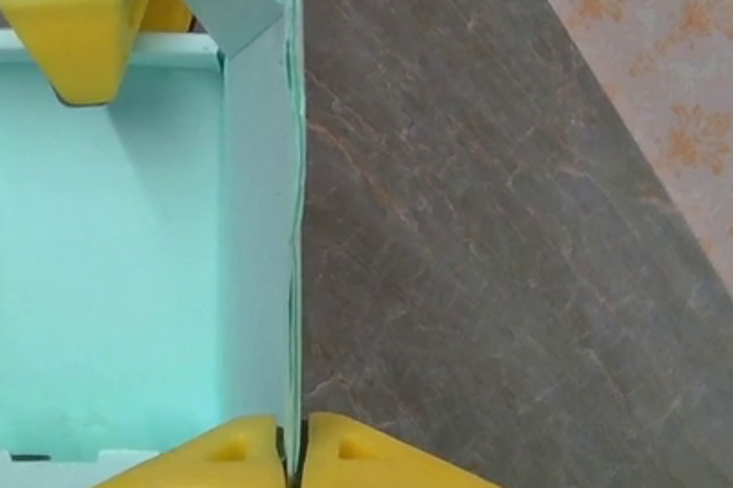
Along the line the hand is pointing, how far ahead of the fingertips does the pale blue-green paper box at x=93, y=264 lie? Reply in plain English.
Along the tool axis, the pale blue-green paper box at x=93, y=264 sits beyond the tool tip by 10.9 cm.
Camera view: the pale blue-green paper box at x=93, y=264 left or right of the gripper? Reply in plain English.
In the photo, the pale blue-green paper box at x=93, y=264 is found to the left of the gripper.
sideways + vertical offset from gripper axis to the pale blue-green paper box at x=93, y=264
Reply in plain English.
Aligning the claw with the pale blue-green paper box at x=93, y=264 in the gripper's frame takes 6.1 cm left and 4.0 cm down.
